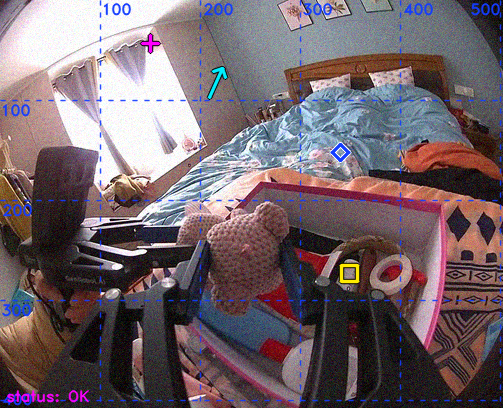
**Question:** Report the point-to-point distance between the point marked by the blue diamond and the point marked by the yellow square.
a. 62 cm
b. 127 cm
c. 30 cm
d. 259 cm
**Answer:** a.

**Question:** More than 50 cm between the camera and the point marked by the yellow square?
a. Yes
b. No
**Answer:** b.

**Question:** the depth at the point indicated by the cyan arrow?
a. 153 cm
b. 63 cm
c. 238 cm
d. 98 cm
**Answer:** c.

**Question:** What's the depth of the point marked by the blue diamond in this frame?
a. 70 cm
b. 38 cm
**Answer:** a.

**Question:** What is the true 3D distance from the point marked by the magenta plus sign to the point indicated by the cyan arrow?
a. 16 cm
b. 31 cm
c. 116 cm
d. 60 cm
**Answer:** c.

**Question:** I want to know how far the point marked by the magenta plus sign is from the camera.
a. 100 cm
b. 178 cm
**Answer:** b.

